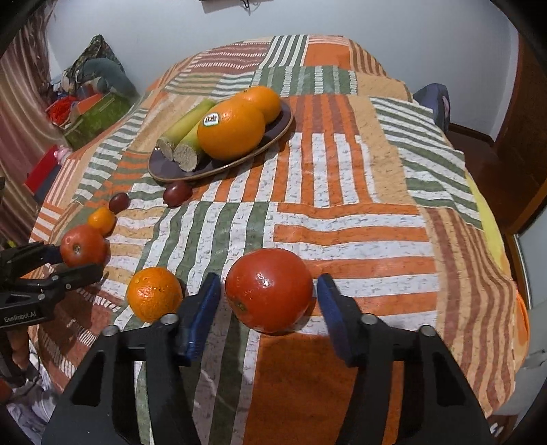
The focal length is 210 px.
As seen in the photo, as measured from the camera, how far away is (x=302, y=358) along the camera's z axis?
10.1cm

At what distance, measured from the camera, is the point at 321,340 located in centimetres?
10.6

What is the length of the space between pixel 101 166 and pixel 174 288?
36.4 cm

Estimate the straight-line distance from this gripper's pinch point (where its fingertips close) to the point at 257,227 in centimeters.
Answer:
4.2

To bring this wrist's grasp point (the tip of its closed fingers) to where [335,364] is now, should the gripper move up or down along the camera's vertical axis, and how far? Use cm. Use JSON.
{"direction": "down", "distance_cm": 4.1}

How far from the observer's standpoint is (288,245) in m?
0.140

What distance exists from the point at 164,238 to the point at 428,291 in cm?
20.1

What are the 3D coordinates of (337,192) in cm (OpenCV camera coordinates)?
(5.9, -2.9, 16.8)

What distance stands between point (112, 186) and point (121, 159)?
0.058 metres

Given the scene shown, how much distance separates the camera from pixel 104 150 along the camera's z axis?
0.319 metres

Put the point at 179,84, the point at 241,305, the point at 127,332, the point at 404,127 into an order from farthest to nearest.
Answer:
1. the point at 179,84
2. the point at 404,127
3. the point at 241,305
4. the point at 127,332

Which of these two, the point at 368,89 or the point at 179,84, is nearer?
the point at 368,89

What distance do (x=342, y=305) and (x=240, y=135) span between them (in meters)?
0.150

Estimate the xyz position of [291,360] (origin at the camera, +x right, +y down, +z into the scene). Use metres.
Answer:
(0.013, 0.075, 0.101)

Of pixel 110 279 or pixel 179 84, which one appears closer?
pixel 110 279

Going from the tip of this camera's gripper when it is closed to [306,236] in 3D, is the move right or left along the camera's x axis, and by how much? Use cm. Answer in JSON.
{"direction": "right", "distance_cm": 2.6}

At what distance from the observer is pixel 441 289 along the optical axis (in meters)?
0.098

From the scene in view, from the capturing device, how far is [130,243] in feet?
0.543

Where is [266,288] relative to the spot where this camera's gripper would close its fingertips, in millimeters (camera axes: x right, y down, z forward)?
(-2, -9, -36)

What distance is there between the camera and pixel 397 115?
23.0 cm

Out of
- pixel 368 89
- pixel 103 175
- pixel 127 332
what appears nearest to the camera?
pixel 127 332

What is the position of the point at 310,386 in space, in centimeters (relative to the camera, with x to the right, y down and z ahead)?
(2.4, 8.8, 9.1)

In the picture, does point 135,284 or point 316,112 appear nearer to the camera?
point 135,284

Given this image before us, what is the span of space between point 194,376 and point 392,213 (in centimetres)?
17.1

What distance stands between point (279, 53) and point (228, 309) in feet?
1.886

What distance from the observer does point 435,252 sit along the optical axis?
0.111 metres

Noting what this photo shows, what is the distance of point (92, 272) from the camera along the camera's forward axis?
130 millimetres
